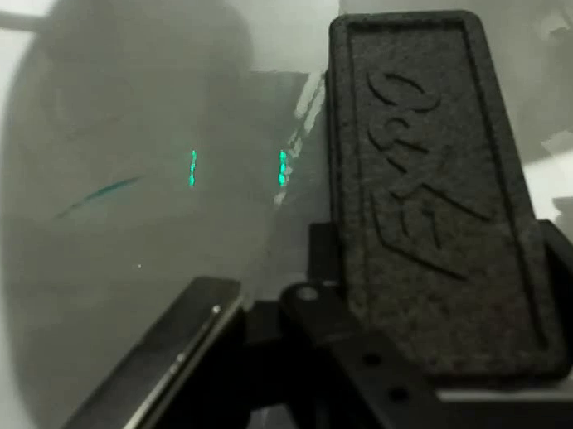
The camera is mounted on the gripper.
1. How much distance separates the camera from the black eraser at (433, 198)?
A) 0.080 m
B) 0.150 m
B
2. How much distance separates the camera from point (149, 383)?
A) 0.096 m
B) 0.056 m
A
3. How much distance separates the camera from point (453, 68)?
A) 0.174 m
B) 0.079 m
A
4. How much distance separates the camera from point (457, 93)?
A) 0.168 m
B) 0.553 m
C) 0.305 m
A
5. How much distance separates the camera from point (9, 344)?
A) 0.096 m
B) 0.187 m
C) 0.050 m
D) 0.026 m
B
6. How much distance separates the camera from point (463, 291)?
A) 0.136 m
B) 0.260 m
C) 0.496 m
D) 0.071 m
A
